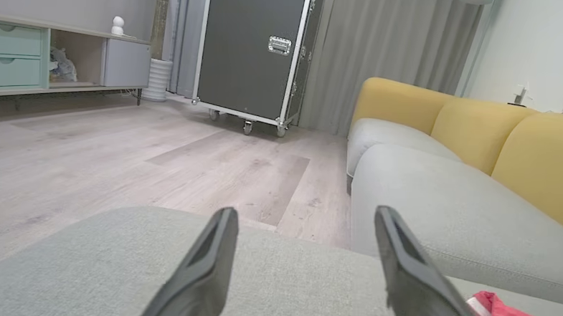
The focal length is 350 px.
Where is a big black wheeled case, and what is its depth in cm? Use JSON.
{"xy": [253, 32], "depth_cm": 246.9}
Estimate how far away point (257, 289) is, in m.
0.33
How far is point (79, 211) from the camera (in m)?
1.10
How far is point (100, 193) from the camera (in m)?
1.25
